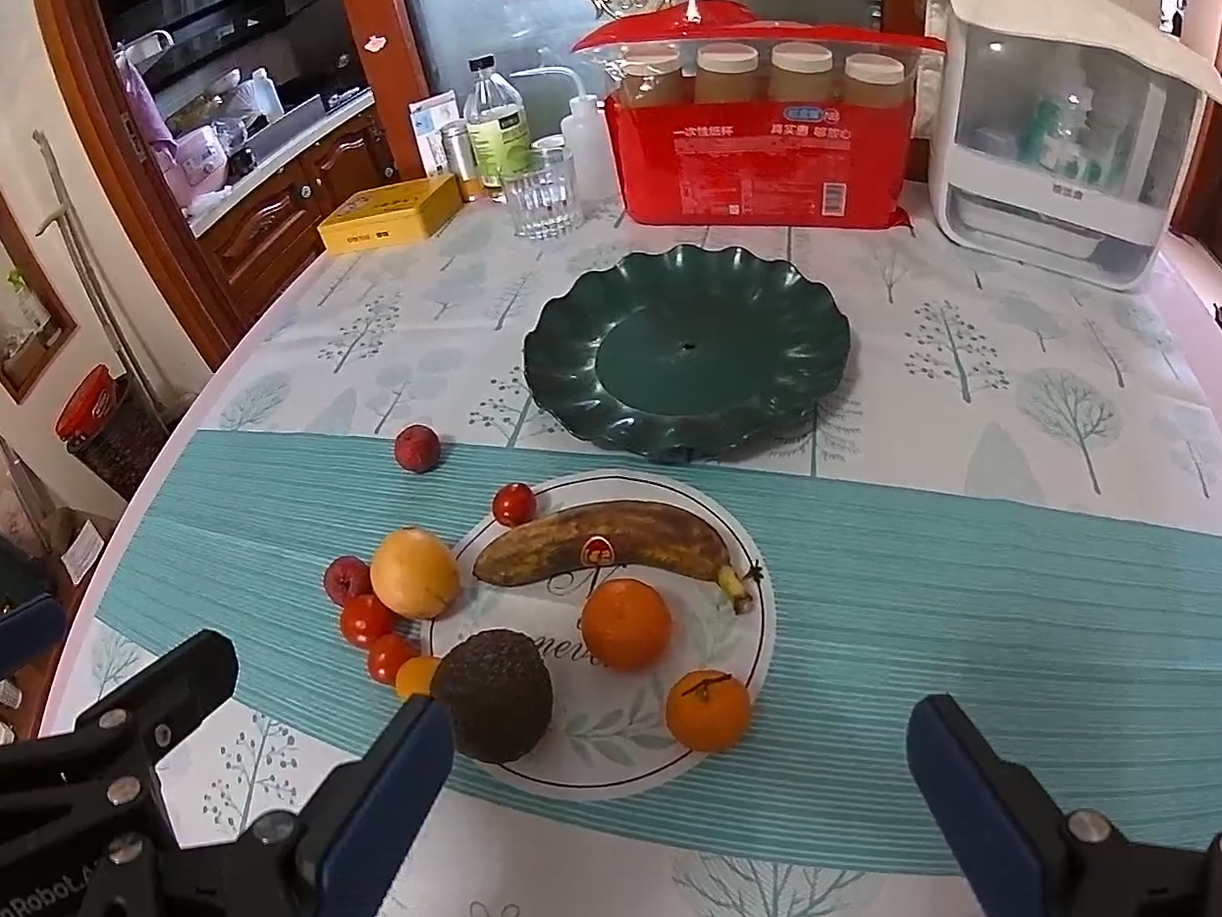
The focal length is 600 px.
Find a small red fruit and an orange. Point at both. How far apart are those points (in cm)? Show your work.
Small red fruit: pixel (348, 575), depth ≈ 32.8 cm
Orange: pixel (627, 624), depth ≈ 29.0 cm
Gap in the image plane ≈ 17.9 cm
Depth gap = 32.8 - 29.0 = 3.8 cm
Straight-line distance = sqrt(gap in the image plane^2 + depth gap^2) = sqrt(17.9^2 + 3.8^2) = 18.3 cm
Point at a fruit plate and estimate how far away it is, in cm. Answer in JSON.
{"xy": [687, 353], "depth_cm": 43.5}
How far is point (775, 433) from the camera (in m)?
0.393
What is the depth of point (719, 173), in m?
0.501
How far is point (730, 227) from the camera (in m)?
0.559
